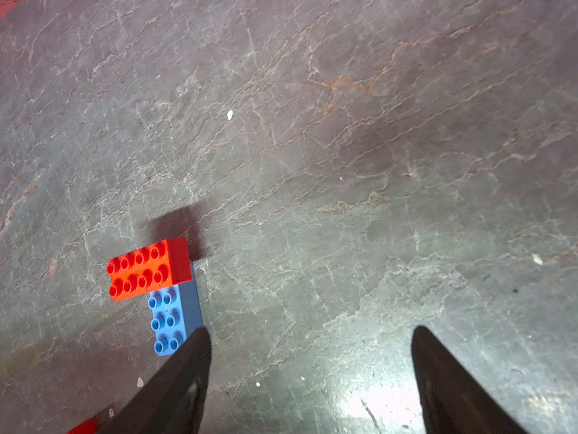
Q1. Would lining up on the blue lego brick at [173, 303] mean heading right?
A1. no

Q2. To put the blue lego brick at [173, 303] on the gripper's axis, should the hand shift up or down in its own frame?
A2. down

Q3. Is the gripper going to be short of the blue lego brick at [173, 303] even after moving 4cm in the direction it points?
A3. yes

